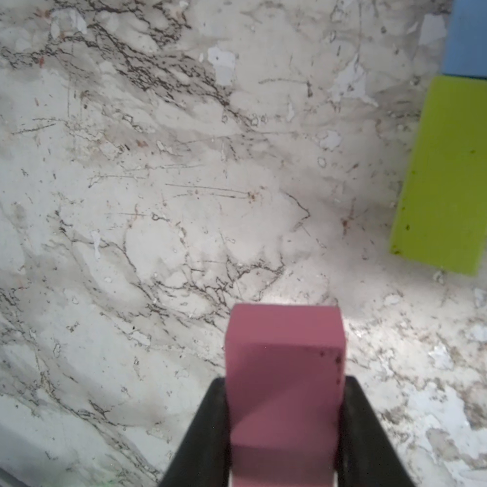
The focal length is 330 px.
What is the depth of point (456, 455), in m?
0.142
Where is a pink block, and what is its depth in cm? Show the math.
Position in the image: (284, 343)
Endpoints: (228, 405), (340, 405)
Span in pixels = 340 - 228 = 112 px
Real span ≈ 2.7 cm
Depth = focal length × real span / span in pixels = 330 × 2.7 / 112 = 8.0 cm
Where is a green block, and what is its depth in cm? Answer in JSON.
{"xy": [474, 114], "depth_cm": 10.7}
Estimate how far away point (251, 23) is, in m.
0.142
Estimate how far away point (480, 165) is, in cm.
10.9
